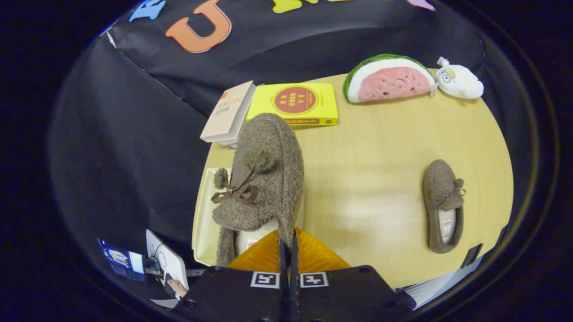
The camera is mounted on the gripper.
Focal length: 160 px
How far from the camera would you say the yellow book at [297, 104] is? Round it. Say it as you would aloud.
Forty-six centimetres.

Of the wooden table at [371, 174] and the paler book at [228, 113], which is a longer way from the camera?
The paler book.

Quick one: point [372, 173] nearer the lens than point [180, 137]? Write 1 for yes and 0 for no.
1

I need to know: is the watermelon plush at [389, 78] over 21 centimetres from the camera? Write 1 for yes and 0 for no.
1

